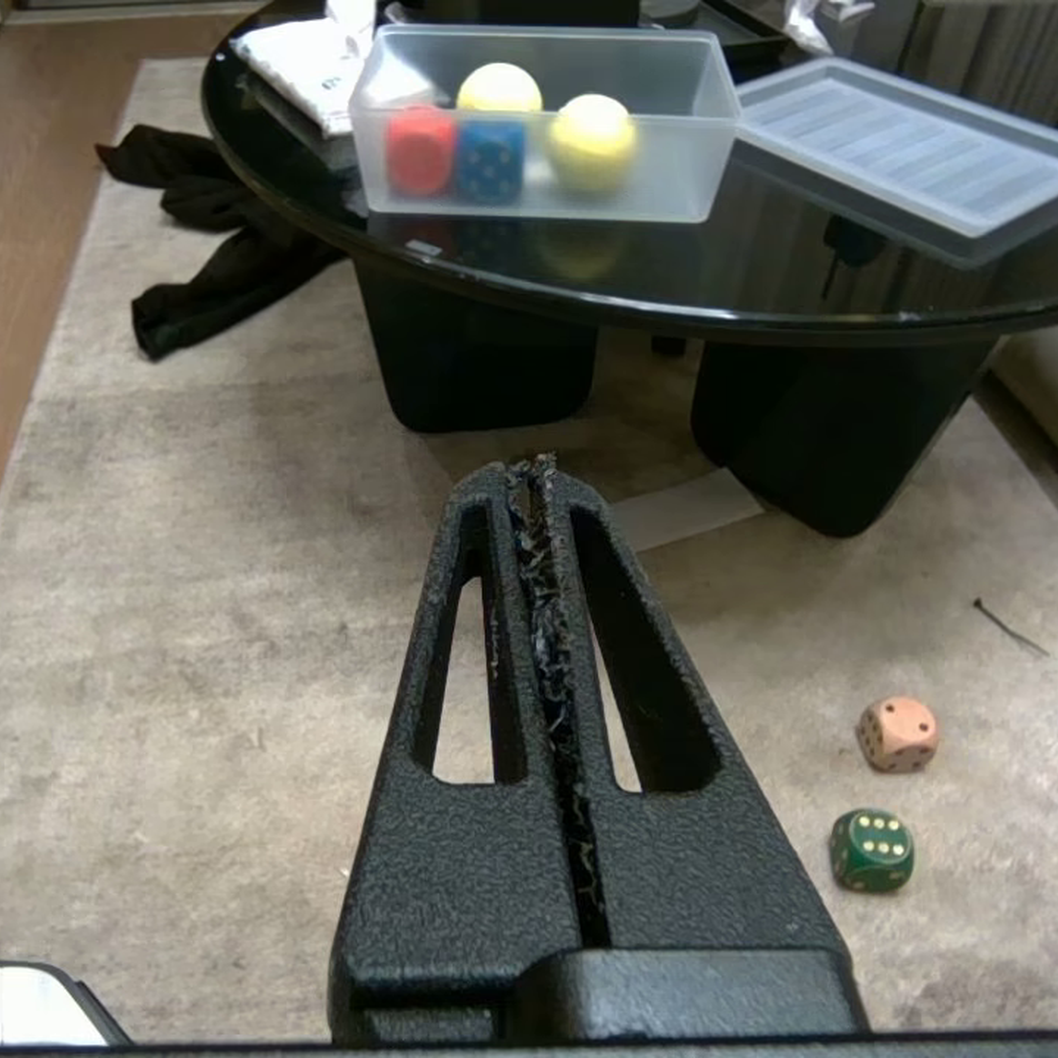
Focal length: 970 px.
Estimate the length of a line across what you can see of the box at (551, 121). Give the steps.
Actual size: about 24.2 cm
Edge pixels: (351, 115), (734, 128)
Apparent size = sqrt((734 - 351)^2 + (128 - 115)^2) = 383 px
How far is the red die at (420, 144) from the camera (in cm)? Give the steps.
Actual size: about 5.7 cm
Edge pixels: (420, 106), (420, 194)
Apparent size = 194 - 106 = 88 px
Depth = focal length * actual size / apparent size = 970 * 5.7 / 88 = 62.8 cm
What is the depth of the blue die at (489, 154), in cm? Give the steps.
Actual size: about 5.4 cm
Edge pixels: (486, 203), (492, 119)
Apparent size = sqrt((492 - 486)^2 + (203 - 119)^2) = 84 px
Depth = focal length * actual size / apparent size = 970 * 5.4 / 84 = 62.4 cm
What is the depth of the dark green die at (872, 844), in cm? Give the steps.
Actual size: about 6.2 cm
Edge pixels: (872, 808), (872, 891)
Apparent size = 891 - 808 = 83 px
Depth = focal length * actual size / apparent size = 970 * 6.2 / 83 = 72.5 cm
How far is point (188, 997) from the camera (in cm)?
69.0
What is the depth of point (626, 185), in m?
0.64
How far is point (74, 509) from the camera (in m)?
1.06
